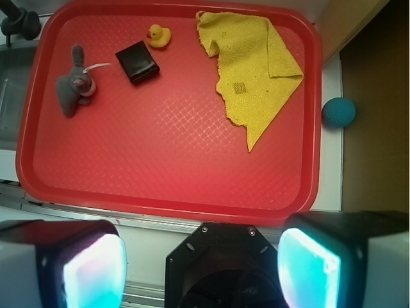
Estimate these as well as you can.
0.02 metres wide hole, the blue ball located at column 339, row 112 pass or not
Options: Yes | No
No
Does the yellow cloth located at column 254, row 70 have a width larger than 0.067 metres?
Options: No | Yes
Yes
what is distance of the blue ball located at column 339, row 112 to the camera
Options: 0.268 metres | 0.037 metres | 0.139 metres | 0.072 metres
0.268 metres
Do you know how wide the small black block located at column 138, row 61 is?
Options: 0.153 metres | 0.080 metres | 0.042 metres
0.042 metres
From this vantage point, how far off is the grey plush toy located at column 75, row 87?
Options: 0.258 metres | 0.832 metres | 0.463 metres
0.258 metres
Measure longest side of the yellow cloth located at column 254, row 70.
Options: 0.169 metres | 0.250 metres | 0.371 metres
0.169 metres
